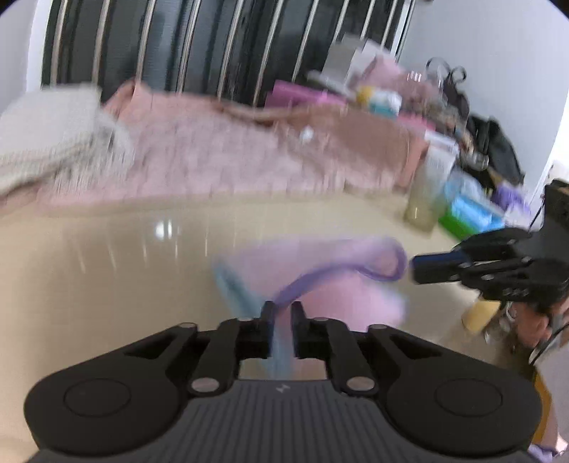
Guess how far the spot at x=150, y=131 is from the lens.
Close to 521 millimeters.
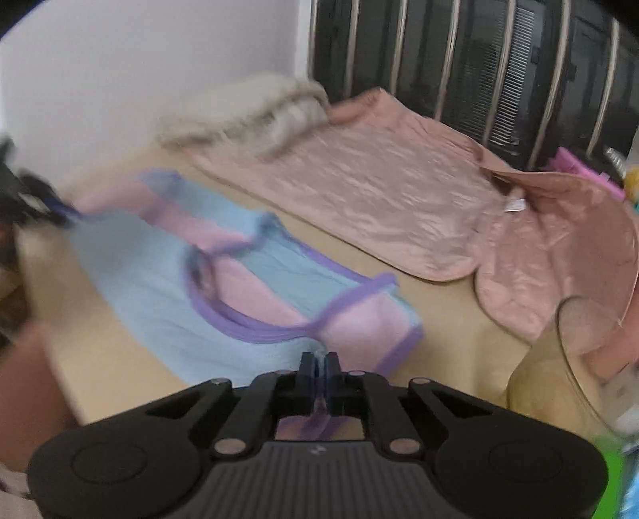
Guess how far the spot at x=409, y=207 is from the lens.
Close to 370 millimeters.
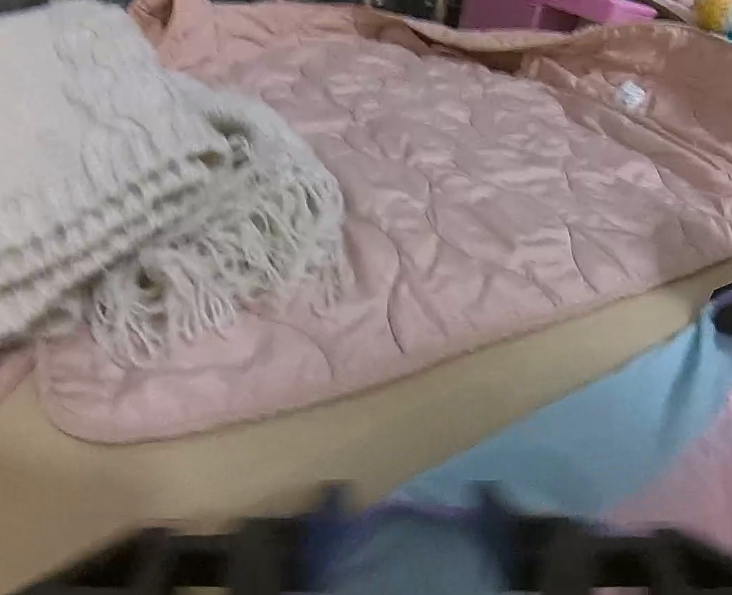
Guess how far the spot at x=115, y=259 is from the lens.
Close to 200 millimeters.
